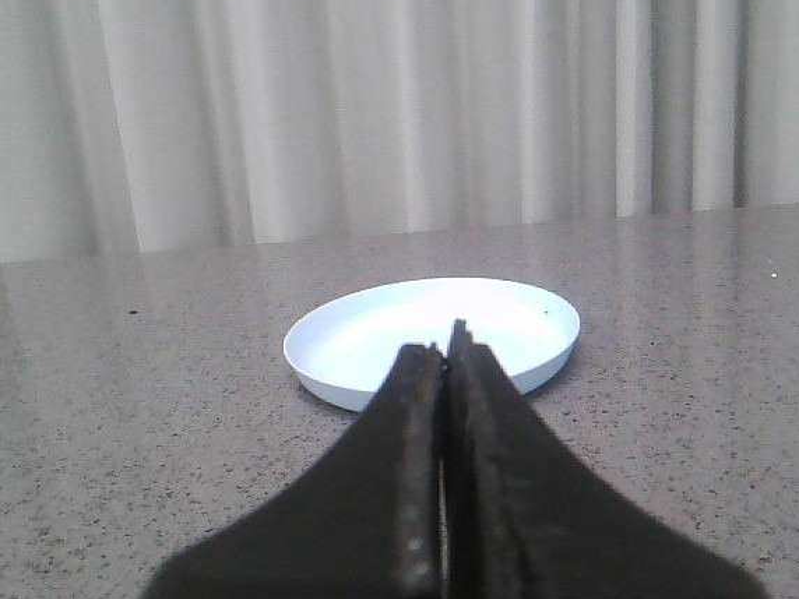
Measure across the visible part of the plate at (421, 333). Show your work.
Actual span ≈ 18.0 cm
Edge pixels: (284, 355), (580, 326)
Span in the image = √((580 − 284)² + (355 − 326)²) = 297 px
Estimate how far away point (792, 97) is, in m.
0.761
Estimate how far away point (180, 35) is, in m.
0.750
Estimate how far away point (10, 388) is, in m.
0.442
